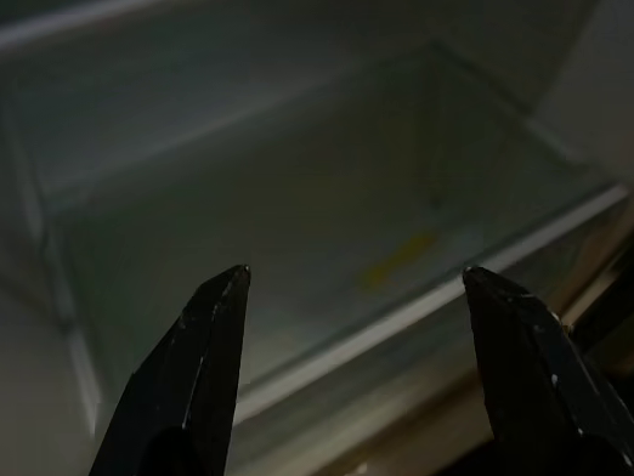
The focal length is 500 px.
depth from camera for the surface at column 549, row 356
Answer in inches. Return JSON.
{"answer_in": 2.9}
Please identify which of the surface at column 187, row 315 and the surface at column 490, row 67 is nearest the camera. Return JSON.
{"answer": "surface at column 187, row 315"}
At what distance from the camera does the surface at column 497, row 407 appear? Answer in inches. Return JSON.
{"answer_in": 3.5}
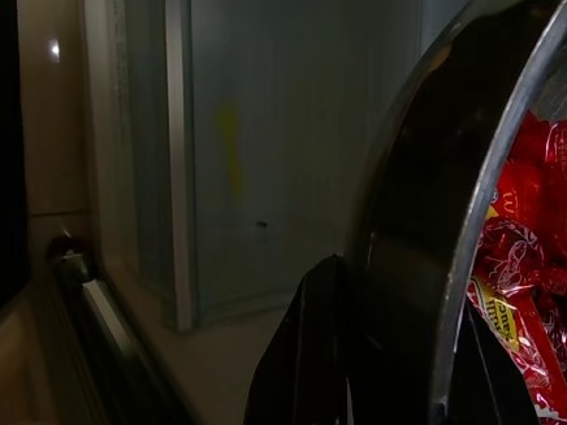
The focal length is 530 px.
depth from camera for the surface at column 446, row 239
Answer in inches. Return JSON.
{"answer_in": 2.5}
Please identify which of the surface at column 433, row 420 and the sweets at column 550, row 251 is nearest the camera. Return JSON.
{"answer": "surface at column 433, row 420"}
At what distance from the camera does the surface at column 542, row 116 appear? Answer in inches. Return JSON.
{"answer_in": 5.2}
